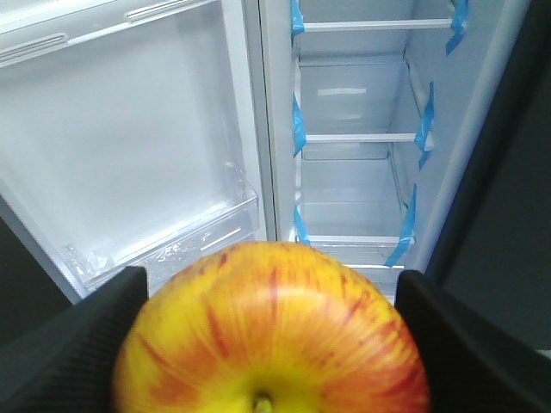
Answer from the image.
* **closest to lens, the apple located at (271, 336) or point (68, 98):** The apple located at (271, 336).
* **point (390, 188) depth value:** 1.24 m.
* **point (416, 49) vs point (72, 58) closest:** Point (72, 58).
* **point (505, 251) depth (from camera):** 0.86 m.
* **straight-line distance point (68, 98) to the apple located at (271, 336):** 0.47 m.
* **3D distance between point (15, 224) and point (390, 188):** 0.97 m.
